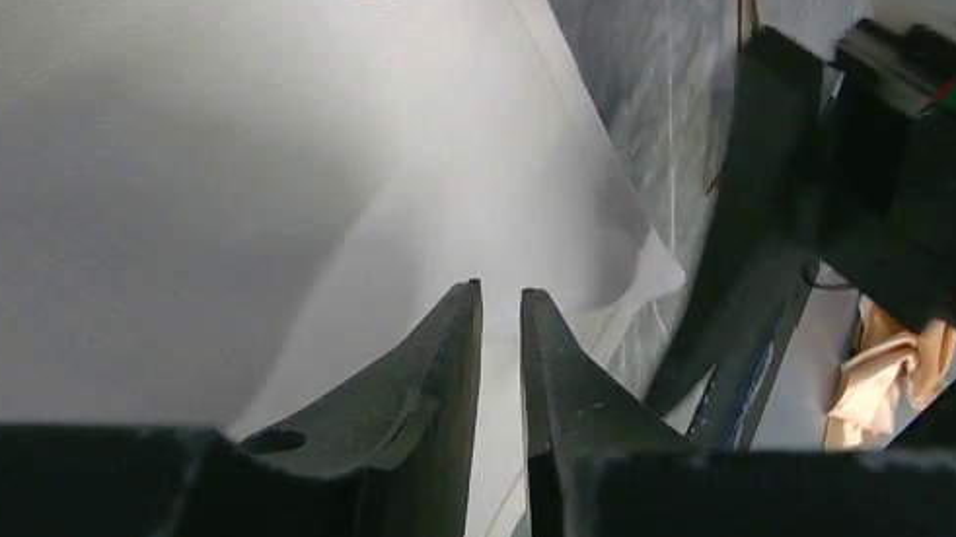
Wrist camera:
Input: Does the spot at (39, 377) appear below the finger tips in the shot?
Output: yes
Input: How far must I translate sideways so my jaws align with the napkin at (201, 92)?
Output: left 55 mm
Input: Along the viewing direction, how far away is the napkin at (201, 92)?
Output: 141 mm
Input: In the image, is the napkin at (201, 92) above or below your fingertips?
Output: above
